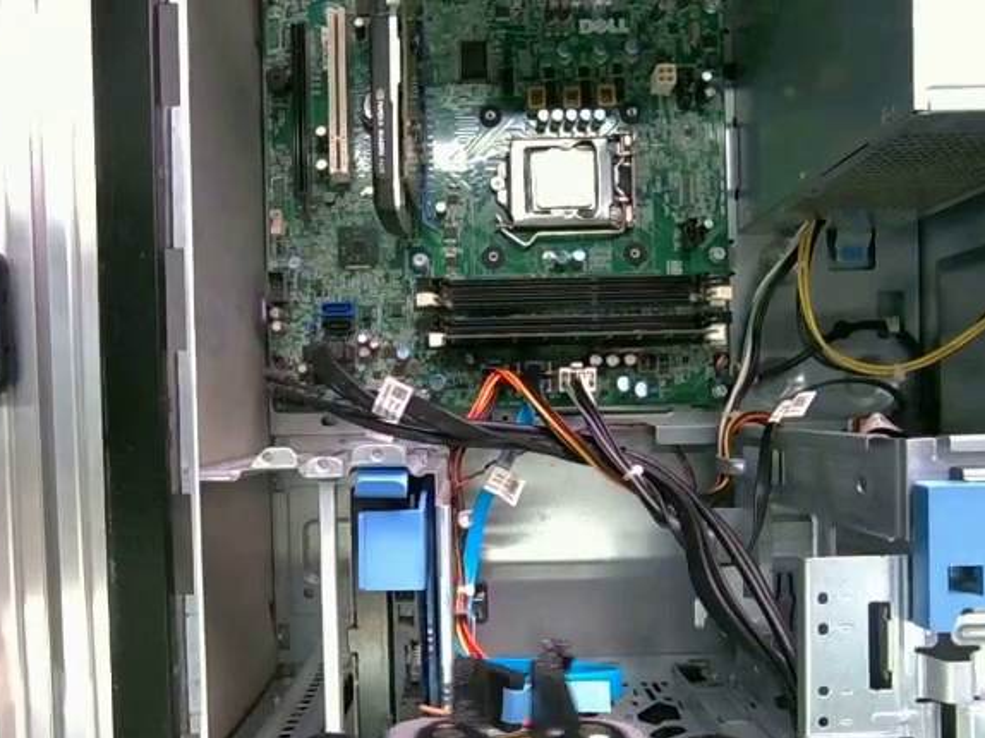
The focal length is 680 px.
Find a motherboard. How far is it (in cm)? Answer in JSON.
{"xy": [496, 184], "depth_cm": 35.6}
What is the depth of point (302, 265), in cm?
35.8
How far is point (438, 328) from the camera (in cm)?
34.5
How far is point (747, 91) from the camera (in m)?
0.351
